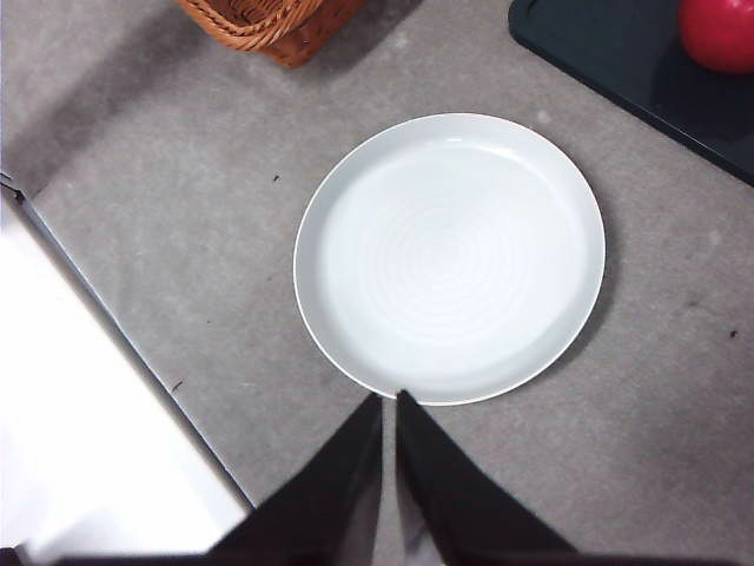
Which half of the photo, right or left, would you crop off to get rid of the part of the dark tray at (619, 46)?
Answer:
right
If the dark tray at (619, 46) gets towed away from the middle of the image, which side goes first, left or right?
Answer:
right
